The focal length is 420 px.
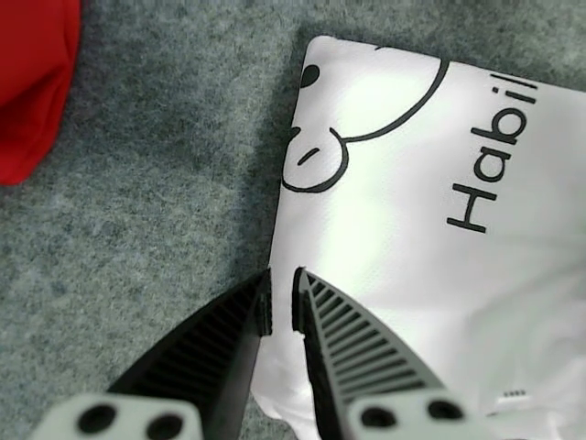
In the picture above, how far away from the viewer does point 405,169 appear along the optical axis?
164 millimetres

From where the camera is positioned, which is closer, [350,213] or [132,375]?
[132,375]

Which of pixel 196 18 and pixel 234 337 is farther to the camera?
pixel 196 18

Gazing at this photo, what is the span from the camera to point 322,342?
97 mm

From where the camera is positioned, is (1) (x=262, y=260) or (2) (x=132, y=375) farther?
(1) (x=262, y=260)

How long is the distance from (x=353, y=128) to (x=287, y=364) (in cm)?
9.5

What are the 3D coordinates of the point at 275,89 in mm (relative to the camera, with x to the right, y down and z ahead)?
(-4, -53, 175)

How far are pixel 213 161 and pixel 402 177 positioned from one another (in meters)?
0.078

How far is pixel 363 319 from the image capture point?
0.342 feet

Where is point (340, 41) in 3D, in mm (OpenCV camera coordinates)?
(22, -70, 167)

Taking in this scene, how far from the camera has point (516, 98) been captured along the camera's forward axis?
164 millimetres

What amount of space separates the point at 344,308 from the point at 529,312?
0.340ft

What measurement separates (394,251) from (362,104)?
6.0 centimetres

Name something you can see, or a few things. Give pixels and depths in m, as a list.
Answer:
- folded white shirt [412, 228]: 0.167 m

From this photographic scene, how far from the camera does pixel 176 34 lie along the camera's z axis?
17.1cm

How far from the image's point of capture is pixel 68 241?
17.4 centimetres

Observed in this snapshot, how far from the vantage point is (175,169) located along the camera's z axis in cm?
17.5

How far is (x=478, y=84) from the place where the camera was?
6.48 inches
